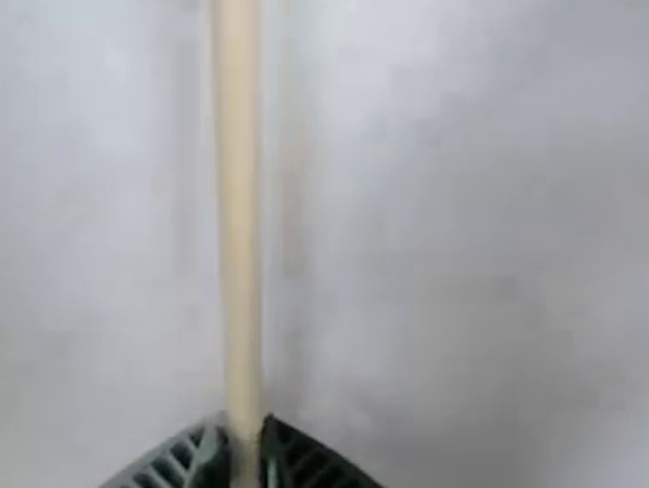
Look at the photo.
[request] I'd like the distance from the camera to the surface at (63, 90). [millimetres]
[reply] Roughly 114 millimetres.
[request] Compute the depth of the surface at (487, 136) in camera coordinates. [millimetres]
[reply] It's about 121 millimetres away.
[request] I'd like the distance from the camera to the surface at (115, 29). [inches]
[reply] It's roughly 4.3 inches from the lens.
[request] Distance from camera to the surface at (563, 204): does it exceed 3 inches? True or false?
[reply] True
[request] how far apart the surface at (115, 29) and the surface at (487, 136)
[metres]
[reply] That's roughly 0.058 metres.
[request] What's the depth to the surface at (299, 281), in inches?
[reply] It's roughly 5.3 inches from the lens.
